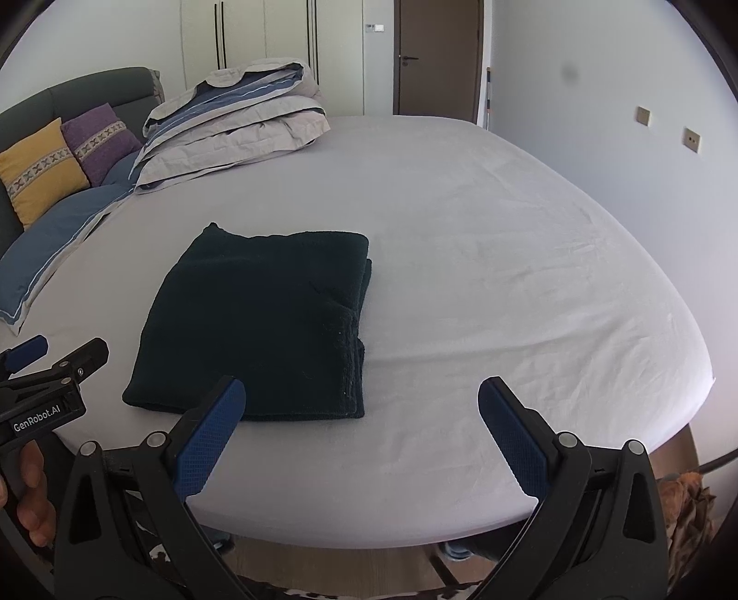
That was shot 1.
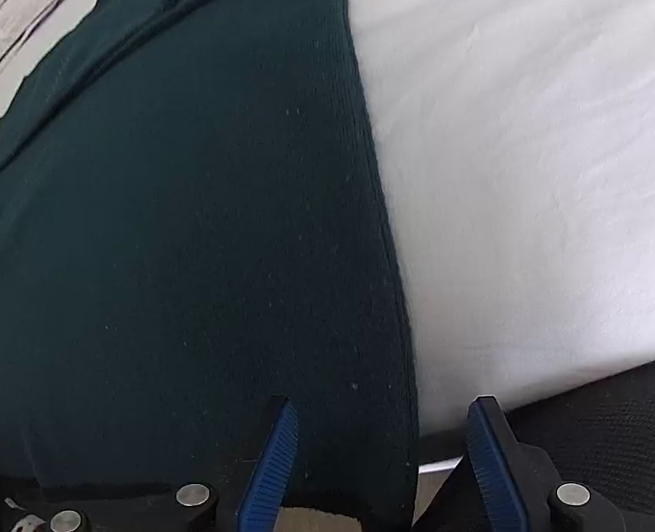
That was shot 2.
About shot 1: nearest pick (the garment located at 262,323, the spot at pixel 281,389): The spot at pixel 281,389.
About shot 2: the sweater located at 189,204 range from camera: 7.3 in.
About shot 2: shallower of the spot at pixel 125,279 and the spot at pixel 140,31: The spot at pixel 125,279.
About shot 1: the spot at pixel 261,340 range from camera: 9.5 in.
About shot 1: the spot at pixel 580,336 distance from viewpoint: 10.8 in.
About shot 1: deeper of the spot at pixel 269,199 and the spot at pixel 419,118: The spot at pixel 419,118.
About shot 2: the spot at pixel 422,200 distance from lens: 5.6 in.
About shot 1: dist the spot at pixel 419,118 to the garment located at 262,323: 55.0 in.
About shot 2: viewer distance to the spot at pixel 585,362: 4.5 in.
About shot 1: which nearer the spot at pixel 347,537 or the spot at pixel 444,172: The spot at pixel 347,537.
